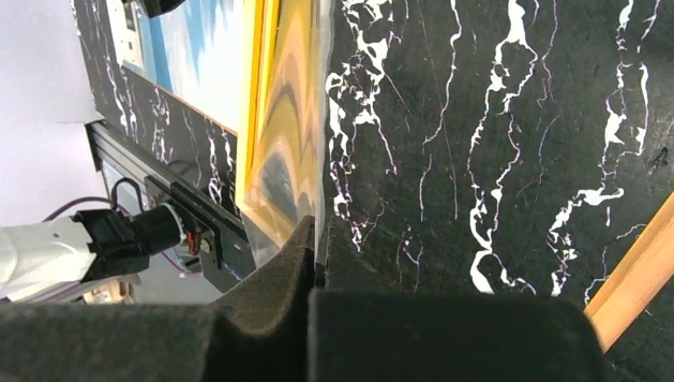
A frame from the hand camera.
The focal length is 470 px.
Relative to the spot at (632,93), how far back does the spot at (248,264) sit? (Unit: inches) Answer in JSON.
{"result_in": 14.2}
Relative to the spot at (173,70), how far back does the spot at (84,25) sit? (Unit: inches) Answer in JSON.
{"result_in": 6.7}
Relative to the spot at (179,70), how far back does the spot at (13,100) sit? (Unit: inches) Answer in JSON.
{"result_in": 8.8}
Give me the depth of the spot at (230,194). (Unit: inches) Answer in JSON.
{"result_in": 21.3}
